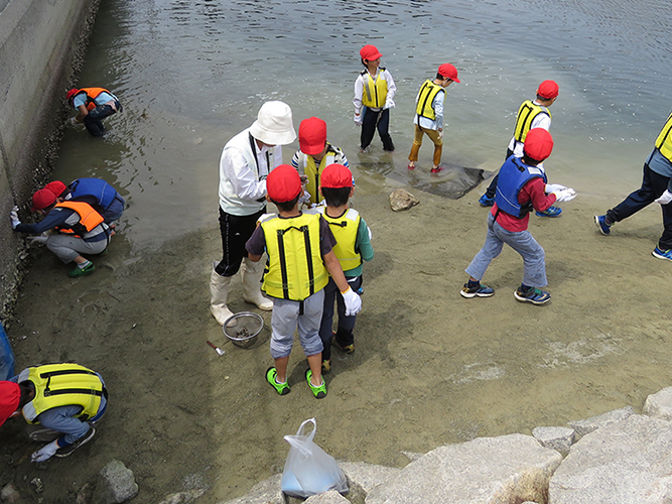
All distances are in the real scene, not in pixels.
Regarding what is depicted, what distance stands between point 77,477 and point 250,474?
1124 mm

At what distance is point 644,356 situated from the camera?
13.5ft

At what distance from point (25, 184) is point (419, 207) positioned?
4.63 m

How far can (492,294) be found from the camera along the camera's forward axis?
16.6 ft

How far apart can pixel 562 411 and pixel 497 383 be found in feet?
1.62

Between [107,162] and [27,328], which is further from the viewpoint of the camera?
[107,162]

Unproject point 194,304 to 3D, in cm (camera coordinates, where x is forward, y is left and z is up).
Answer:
(516, 132, -50)

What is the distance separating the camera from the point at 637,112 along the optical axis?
405 inches

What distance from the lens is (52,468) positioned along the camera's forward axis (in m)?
3.66

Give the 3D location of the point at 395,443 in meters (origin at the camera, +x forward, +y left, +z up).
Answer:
(3.57, -0.40, -1.27)

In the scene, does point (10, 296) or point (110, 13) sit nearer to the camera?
point (10, 296)

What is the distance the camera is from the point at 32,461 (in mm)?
3660

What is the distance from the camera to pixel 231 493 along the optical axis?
339 centimetres

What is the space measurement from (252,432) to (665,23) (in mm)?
17515

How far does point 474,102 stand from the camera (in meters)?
10.7

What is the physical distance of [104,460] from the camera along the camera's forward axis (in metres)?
3.70

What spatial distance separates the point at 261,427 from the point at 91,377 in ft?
3.99

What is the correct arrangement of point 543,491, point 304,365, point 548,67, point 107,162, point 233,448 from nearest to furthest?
point 543,491
point 233,448
point 304,365
point 107,162
point 548,67

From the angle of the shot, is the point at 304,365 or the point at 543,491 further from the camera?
the point at 304,365

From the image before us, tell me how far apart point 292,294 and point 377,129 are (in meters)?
5.77

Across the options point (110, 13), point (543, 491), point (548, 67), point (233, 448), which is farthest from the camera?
point (110, 13)

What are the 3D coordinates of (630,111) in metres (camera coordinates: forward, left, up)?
(10.34, -5.83, 2.79)

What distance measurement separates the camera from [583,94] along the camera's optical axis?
11.1 m
